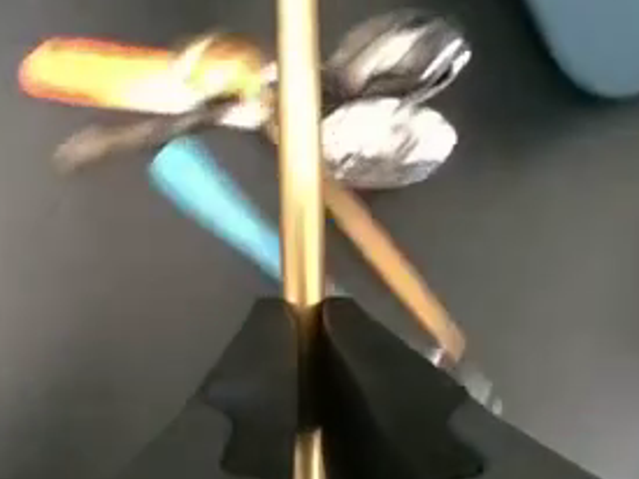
less depth (the point at (203,94) vs the point at (477,291))	point at (203,94)
depth reading for the point at (36,173) (meters)	0.265
farther one between the point at (542,426) and the point at (22,33)	point at (542,426)
